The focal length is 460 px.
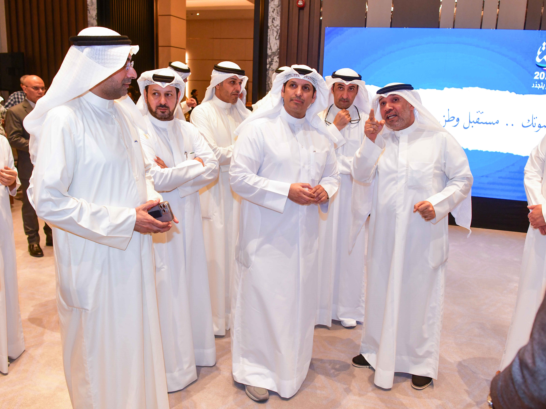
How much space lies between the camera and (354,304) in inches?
153

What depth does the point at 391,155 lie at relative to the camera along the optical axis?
2949 mm

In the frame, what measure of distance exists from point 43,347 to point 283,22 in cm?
552

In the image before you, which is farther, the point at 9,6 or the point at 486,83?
the point at 9,6

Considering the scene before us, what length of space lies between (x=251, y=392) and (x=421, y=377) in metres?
1.09

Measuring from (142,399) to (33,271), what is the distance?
319 cm

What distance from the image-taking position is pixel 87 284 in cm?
202

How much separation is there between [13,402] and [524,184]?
3685 millimetres

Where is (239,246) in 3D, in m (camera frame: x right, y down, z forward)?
(-0.21, 0.26, 2.89)

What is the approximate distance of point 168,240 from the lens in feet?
9.03

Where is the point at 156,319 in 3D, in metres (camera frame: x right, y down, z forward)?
(-0.56, 0.56, 2.25)

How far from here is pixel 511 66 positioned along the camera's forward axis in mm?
6563

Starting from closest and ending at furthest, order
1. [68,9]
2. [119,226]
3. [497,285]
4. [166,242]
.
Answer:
[119,226], [166,242], [497,285], [68,9]

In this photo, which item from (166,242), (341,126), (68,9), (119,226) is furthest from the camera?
(68,9)

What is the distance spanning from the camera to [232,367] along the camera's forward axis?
2.95 m

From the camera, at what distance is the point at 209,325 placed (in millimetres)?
3103

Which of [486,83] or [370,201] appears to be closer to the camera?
[370,201]

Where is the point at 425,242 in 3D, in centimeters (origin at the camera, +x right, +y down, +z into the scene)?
(93, 23, 284)

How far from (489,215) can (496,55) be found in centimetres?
236

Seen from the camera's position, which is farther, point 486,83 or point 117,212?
point 486,83

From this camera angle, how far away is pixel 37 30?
8538 millimetres

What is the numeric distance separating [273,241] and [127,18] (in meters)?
7.56

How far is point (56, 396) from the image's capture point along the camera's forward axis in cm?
276
